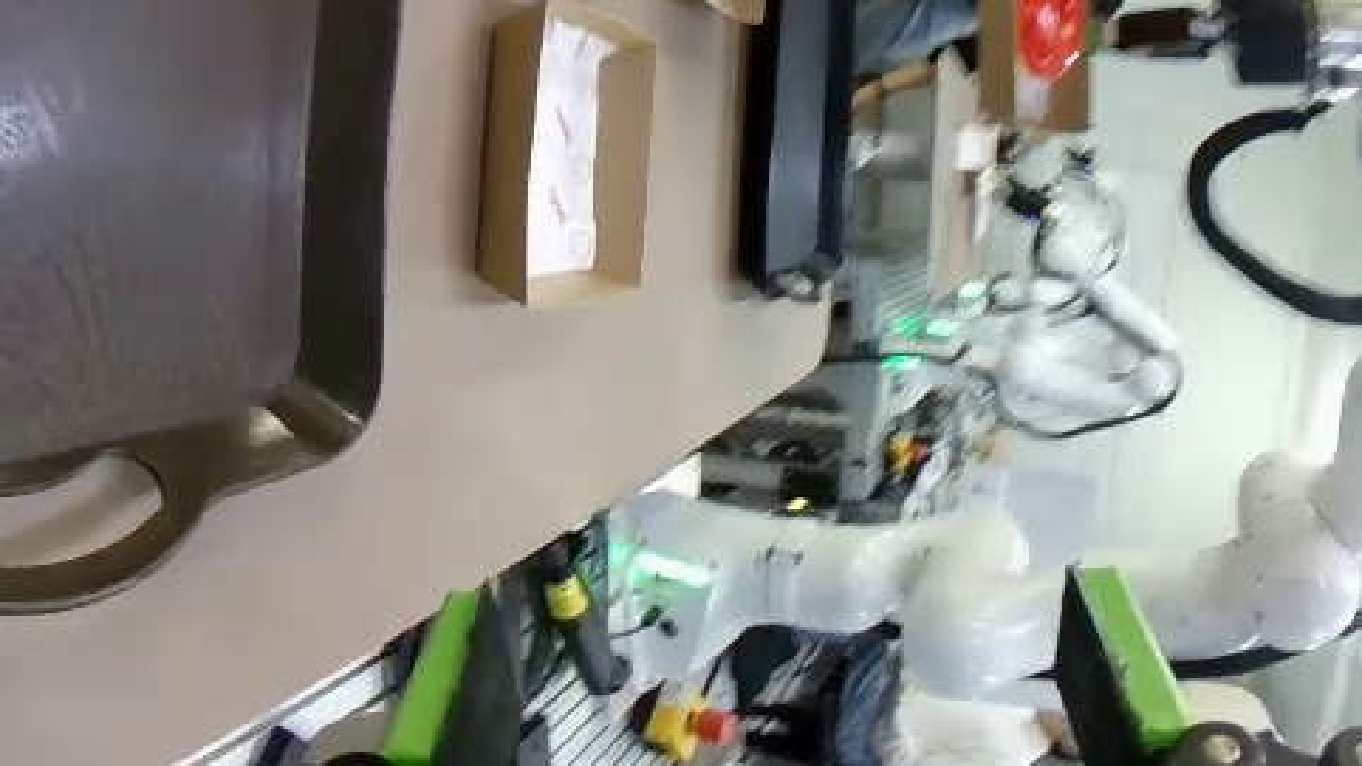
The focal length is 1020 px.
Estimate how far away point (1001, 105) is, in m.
0.635
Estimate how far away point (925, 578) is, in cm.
95.8
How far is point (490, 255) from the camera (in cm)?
45.6
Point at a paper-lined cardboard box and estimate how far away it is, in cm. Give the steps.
Position in the image: (575, 185)
Edge pixels: (557, 305), (576, 3)
Apparent span = √((576 - 557)² + (305 - 3)²) = 303 px
Physical span ≈ 15.7 cm
Depth = focal length × physical span / apparent span = 1020 × 15.7 / 303 = 52.9 cm
